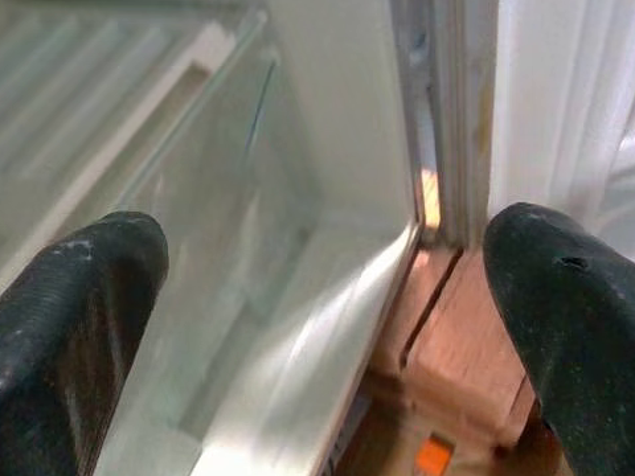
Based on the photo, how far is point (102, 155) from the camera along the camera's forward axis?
0.249m

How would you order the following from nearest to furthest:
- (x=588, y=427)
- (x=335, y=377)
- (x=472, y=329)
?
(x=588, y=427) < (x=335, y=377) < (x=472, y=329)

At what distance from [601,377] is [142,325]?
0.231 feet

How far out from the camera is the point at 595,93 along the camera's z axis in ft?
0.888

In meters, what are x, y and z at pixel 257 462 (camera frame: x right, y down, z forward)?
(-0.045, 0.165, 0.392)

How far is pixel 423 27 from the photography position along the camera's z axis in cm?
31.6

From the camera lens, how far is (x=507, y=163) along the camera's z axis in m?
0.386

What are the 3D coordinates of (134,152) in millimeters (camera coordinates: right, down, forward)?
(-95, -44, 266)

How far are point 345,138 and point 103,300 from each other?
1.189 ft

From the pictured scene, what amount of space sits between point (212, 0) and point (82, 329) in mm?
326

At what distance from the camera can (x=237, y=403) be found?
1.367ft

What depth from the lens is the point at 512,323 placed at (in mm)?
92

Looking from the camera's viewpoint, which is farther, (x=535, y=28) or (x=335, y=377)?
(x=335, y=377)

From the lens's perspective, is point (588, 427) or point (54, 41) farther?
point (54, 41)

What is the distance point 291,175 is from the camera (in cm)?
45.1

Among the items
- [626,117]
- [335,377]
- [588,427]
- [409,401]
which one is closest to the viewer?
[588,427]

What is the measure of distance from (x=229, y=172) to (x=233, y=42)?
0.087 meters

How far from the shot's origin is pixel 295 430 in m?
0.402

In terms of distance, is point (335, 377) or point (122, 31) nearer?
point (122, 31)

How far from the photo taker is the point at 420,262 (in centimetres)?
52.3

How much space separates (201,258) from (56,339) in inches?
11.98

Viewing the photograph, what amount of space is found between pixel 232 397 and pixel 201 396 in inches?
1.13

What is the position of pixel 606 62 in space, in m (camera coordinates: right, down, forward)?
(0.138, -0.084, 0.253)
